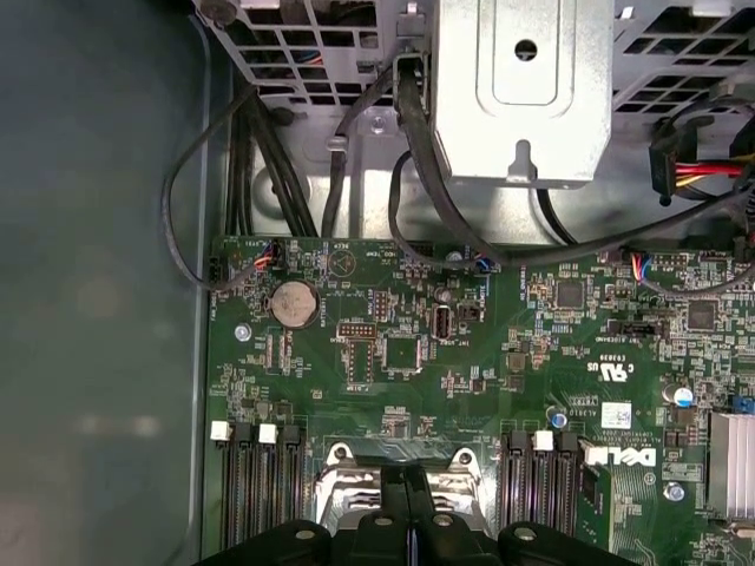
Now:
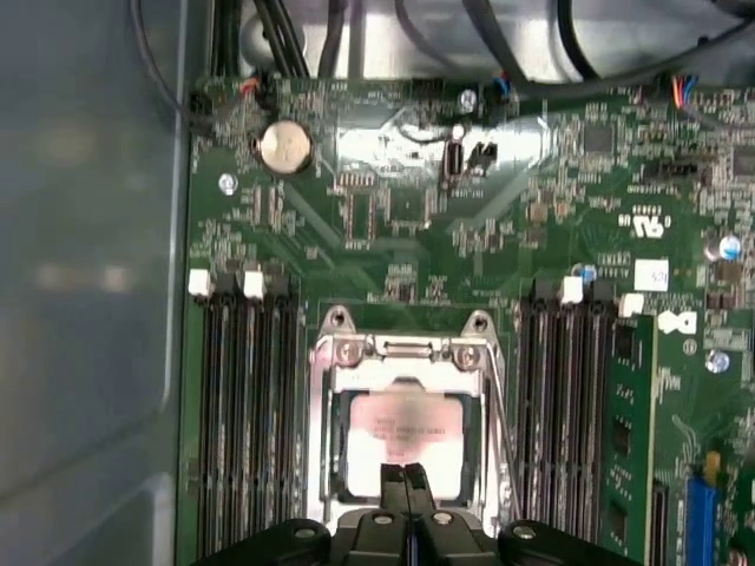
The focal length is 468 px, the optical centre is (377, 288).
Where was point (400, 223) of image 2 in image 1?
[395, 369]
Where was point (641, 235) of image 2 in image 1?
[607, 379]
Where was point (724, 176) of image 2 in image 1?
[681, 328]
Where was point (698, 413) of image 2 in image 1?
[657, 536]
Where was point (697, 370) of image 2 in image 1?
[656, 498]
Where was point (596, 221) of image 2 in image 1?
[568, 367]
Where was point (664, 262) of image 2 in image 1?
[627, 404]
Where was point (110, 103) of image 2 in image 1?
[146, 305]
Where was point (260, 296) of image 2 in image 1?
[272, 441]
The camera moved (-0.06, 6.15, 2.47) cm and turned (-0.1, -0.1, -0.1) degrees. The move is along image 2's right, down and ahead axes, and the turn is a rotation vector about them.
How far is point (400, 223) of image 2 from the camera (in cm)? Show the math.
Match in image 1: (395, 369)
Lens distortion: small
Corrected for the turn = (395, 369) rotated by (0.1, 0.1, 0.1) degrees = (396, 368)
Shift in y = 368 - 223 = 145 px
Pixels from centre = 368 - 288 = 80 px
Depth = (focal length * move down - pixels from centre * move ahead) / shift = (468 * 6.15 - 80 * 2.47) / 145 = (2878.2 - 197.6) / 145 = 2680.6 / 145 = 18.5 cm
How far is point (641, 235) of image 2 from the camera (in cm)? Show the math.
Match in image 1: (607, 379)
Lens distortion: small
Corrected for the turn = (607, 379) rotated by (0.1, 0.1, 0.1) degrees = (608, 379)
Shift in y = 379 - 235 = 144 px
Pixels from centre = 379 - 288 = 91 px
Depth = (focal length * move down - pixels from centre * move ahead) / shift = (468 * 6.15 - 91 * 2.47) / 144 = (2878.2 - 224.77) / 144 = 2653.43 / 144 = 18.4 cm
